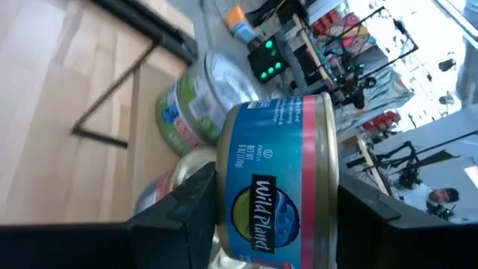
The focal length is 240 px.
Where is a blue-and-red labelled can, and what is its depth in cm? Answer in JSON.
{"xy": [278, 167], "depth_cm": 8.3}
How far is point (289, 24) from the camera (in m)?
3.497
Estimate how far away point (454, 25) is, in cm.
328.6
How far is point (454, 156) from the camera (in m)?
3.078
